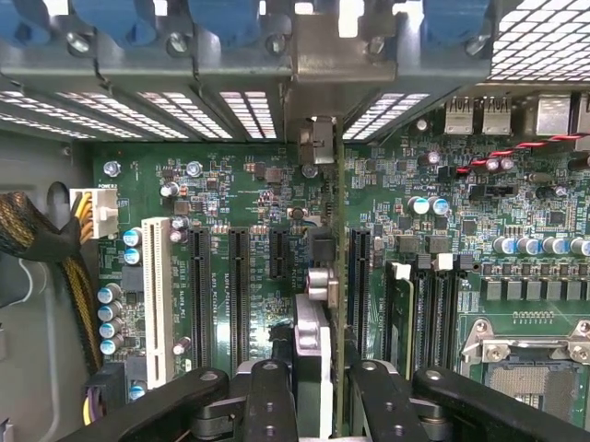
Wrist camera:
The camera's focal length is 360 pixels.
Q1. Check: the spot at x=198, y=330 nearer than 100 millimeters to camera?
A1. no

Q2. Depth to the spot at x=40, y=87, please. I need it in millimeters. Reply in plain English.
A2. The spot at x=40, y=87 appears at a camera distance of 84 millimeters.

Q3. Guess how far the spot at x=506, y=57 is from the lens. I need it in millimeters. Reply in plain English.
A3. From where the picture was taken, the spot at x=506, y=57 is about 121 millimeters away.

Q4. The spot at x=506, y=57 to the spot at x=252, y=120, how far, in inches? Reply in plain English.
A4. Going straight from the spot at x=506, y=57 to the spot at x=252, y=120 covers 3.5 inches.

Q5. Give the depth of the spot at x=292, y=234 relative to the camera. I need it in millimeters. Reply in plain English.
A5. The distance from the camera to the spot at x=292, y=234 is 188 millimeters.

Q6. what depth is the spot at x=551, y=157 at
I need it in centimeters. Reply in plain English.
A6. Measured from the camera, the spot at x=551, y=157 is 18.5 centimeters away.

